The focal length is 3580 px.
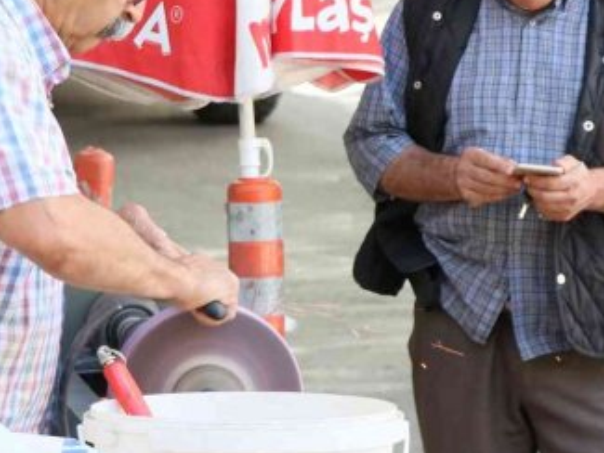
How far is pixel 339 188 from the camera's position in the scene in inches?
731

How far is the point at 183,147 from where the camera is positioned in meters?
20.1

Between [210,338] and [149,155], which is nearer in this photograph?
[210,338]

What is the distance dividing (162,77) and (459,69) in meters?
1.15

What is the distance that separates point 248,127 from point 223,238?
323 inches

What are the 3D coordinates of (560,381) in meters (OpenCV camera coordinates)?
(0.49, 0.29, 6.74)

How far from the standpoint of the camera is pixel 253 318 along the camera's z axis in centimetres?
591

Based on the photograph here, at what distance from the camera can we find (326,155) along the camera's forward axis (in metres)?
19.8

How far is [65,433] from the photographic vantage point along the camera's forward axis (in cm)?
661

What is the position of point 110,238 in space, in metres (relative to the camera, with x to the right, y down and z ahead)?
(-0.26, 0.02, 4.83)

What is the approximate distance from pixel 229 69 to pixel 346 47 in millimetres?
340

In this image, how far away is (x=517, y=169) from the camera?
6.42 m

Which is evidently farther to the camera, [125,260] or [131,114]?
[131,114]

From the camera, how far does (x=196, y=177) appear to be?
737 inches

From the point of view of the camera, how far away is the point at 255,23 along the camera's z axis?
7.68 meters

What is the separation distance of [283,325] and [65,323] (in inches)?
42.8

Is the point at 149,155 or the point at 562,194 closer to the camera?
the point at 562,194

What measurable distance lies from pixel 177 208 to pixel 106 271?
1264 cm

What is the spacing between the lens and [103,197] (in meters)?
7.79

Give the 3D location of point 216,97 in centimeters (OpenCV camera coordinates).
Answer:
(-18, -28, 774)

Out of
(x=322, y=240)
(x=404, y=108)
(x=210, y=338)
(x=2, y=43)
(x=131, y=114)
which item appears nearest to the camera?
(x=2, y=43)

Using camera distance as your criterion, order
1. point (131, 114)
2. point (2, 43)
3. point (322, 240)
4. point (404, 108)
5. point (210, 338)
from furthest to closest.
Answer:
1. point (131, 114)
2. point (322, 240)
3. point (404, 108)
4. point (210, 338)
5. point (2, 43)

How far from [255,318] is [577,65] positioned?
103cm
